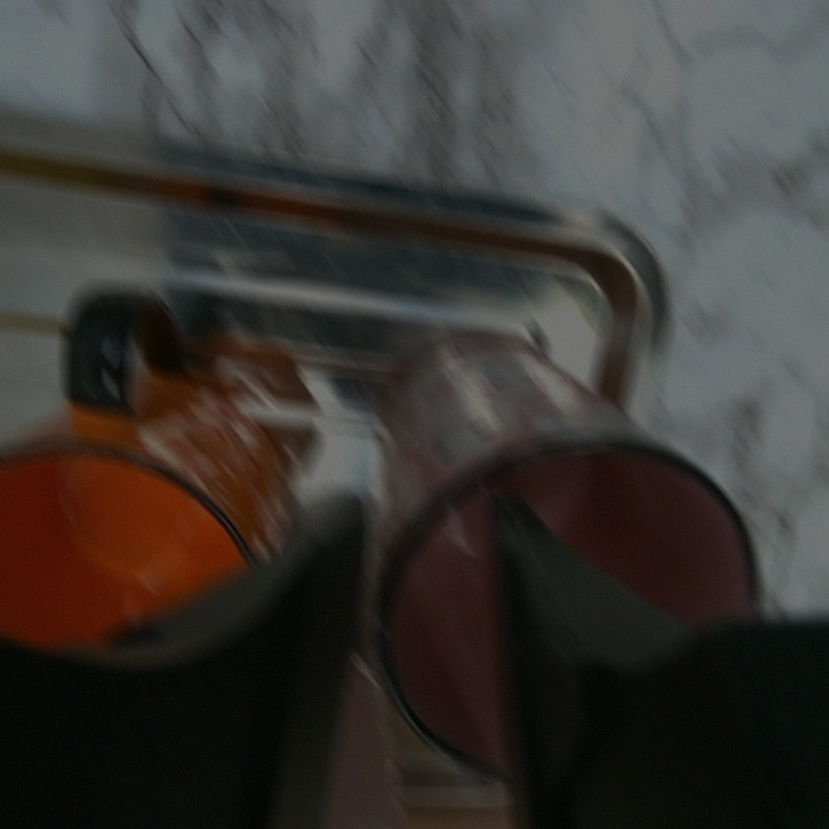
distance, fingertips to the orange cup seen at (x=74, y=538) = 15 cm
